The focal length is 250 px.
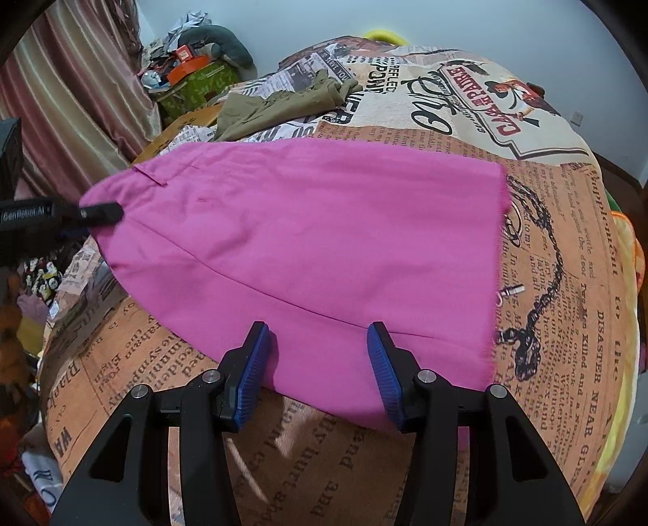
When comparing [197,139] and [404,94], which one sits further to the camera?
[197,139]

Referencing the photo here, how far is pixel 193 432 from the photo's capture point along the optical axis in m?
0.051

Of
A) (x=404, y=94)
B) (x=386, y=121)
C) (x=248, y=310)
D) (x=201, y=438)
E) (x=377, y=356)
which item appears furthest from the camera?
(x=404, y=94)

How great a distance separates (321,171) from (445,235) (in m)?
0.104

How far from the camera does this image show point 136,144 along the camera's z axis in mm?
1224

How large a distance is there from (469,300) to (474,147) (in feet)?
0.772

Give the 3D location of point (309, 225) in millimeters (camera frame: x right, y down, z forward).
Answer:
(-5, -27, 156)

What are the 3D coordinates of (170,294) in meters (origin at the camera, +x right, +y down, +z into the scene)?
(-0.089, 0.016, 0.132)

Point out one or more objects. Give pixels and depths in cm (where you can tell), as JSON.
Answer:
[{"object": "olive green garment", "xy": [280, 105]}, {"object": "pink pants", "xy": [308, 227], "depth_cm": 15.6}, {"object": "curtain", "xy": [81, 81]}, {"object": "newspaper-print bedspread", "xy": [567, 283]}]

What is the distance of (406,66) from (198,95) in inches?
51.90

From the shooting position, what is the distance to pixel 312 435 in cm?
9.2

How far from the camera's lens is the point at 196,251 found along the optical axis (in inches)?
5.84

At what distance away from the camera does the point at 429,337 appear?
108 millimetres

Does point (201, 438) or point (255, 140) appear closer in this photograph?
point (201, 438)

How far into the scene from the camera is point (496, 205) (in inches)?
5.53

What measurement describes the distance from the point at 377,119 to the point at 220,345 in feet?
1.096

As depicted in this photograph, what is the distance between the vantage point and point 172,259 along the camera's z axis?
0.146 meters

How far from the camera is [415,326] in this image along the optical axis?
0.370 feet
